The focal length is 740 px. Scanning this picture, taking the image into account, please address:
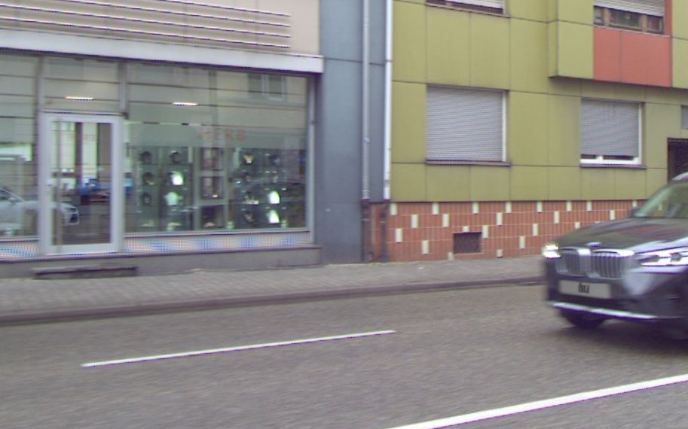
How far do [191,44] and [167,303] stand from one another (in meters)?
4.65

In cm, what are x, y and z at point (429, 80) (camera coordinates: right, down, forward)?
(173, -261, 1477)

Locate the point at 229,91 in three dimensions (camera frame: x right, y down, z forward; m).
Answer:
(-4.75, -4.97, 31.02)

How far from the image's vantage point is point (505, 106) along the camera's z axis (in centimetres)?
1556

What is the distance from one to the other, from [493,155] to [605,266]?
8.62 m

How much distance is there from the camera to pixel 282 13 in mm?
13034

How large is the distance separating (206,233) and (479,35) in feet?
22.3

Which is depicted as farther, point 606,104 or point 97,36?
point 606,104

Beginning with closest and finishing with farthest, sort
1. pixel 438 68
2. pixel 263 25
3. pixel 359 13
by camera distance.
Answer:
pixel 263 25 → pixel 359 13 → pixel 438 68

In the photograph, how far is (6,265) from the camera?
37.0 ft

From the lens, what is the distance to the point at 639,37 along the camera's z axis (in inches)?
667

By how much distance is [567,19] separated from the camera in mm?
15838

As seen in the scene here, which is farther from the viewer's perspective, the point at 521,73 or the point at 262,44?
the point at 521,73

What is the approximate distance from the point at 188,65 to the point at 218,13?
4.89ft

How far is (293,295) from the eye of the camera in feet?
34.5

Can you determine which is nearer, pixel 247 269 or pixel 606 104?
pixel 247 269

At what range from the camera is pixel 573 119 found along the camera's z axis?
648 inches

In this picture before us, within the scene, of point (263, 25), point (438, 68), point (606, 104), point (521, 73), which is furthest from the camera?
point (606, 104)

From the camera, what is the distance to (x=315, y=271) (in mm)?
11976

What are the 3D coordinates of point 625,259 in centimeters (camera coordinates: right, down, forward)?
(277, 43, 720)

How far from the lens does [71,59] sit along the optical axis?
11.9 meters

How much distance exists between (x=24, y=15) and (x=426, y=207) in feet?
25.6

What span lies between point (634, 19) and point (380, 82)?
7.46 m
